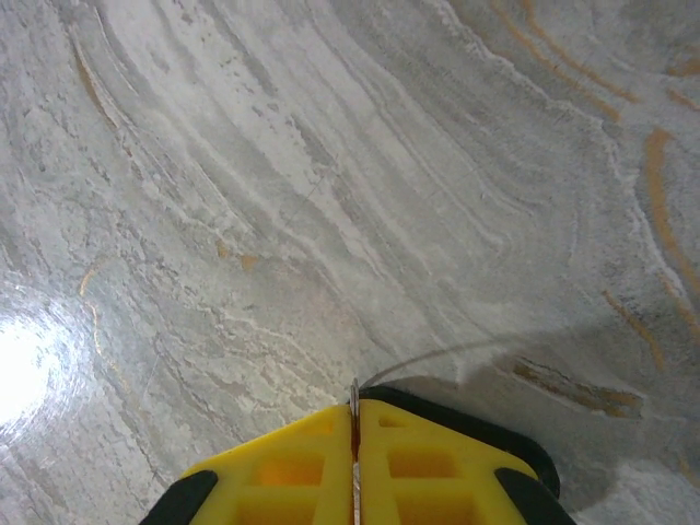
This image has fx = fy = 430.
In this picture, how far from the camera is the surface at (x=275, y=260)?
102 mm

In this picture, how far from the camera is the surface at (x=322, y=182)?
95 mm

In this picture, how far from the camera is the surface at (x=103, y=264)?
120 mm

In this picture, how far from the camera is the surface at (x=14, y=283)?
134 mm

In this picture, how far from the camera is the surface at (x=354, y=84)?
88 mm

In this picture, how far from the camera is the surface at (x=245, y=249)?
104 mm

